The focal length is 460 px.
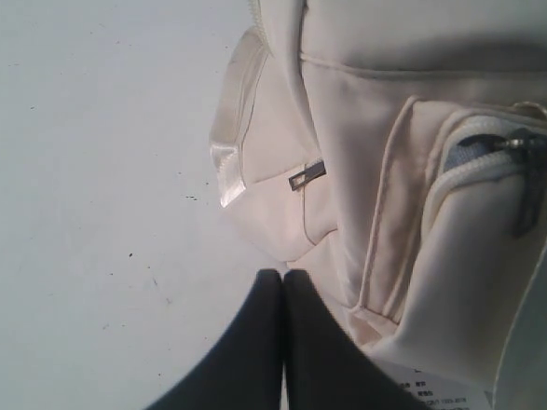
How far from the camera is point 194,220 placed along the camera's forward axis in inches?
11.97

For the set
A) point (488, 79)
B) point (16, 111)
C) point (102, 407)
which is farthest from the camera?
point (16, 111)

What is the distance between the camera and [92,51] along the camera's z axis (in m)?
0.46

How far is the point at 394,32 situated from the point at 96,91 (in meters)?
0.35

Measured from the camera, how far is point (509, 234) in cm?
13.5

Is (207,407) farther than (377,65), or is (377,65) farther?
(377,65)

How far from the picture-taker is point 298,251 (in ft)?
0.76

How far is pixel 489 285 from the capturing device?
5.63 inches

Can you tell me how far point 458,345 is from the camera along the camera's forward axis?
0.16 metres

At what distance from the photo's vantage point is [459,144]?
0.425 ft

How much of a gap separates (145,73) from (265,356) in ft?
1.31

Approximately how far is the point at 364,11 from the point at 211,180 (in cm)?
21.4

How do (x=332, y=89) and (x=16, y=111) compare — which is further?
(x=16, y=111)

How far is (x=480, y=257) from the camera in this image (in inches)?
5.43

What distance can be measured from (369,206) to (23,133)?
1.092ft

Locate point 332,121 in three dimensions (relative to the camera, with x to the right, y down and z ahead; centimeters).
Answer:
(1.9, -2.7, 14.6)

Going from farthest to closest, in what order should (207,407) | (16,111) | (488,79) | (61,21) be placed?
(61,21), (16,111), (488,79), (207,407)

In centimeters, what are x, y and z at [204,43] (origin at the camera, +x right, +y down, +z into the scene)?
(-7.0, -16.4, 45.8)

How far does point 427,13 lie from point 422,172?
47mm

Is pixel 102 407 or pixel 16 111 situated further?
pixel 16 111

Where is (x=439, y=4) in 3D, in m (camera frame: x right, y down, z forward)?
(0.045, -0.055, 0.124)

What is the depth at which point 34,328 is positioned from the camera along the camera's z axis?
0.856 feet

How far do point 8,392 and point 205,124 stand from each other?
8.75 inches
